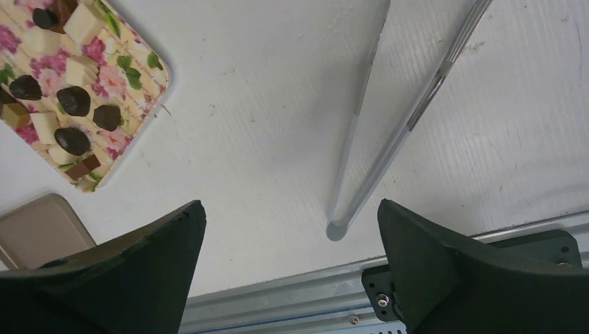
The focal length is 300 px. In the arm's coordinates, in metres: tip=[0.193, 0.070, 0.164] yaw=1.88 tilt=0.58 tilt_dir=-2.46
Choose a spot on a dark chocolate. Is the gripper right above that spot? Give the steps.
Dark chocolate: at (72, 95)
Spot straight below the gripper: (330, 136)
Error right in the picture ≈ -0.274 m
Error up in the picture ≈ 0.035 m
Picture right, in the arm's axes = (cos(yaw), sin(yaw)) = (cos(1.88), sin(1.88)) = (-0.304, 0.953)
Picture up, in the arm's axes = (-sin(yaw), cos(yaw)) = (-0.953, -0.304)
Move = error right · picture right + error up · picture up = -0.274 · (-0.304, 0.953) + 0.035 · (-0.953, -0.304) = (0.050, -0.272) m
Target = tip + move = (0.193, 0.070) + (0.050, -0.272) = (0.243, -0.202) m
Length of the move = √(0.050² + (-0.272)²) = 0.277 m
Lined up (within 0.02 m)? 0.277 ≥ 0.02, so no
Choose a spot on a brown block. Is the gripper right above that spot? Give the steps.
Brown block: at (15, 113)
Spot straight below the gripper: (330, 136)
Error right in the picture ≈ -0.362 m
Error up in the picture ≈ 0.014 m
Picture right, in the arm's axes = (cos(yaw), sin(yaw)) = (cos(1.88), sin(1.88)) = (-0.304, 0.953)
Picture up, in the arm's axes = (-sin(yaw), cos(yaw)) = (-0.953, -0.304)
Move = error right · picture right + error up · picture up = -0.362 · (-0.304, 0.953) + 0.014 · (-0.953, -0.304) = (0.097, -0.349) m
Target = tip + move = (0.193, 0.070) + (0.097, -0.349) = (0.290, -0.279) m
Length of the move = √(0.097² + (-0.349)²) = 0.362 m
Lined up (within 0.02 m)? 0.362 ≥ 0.02, so no
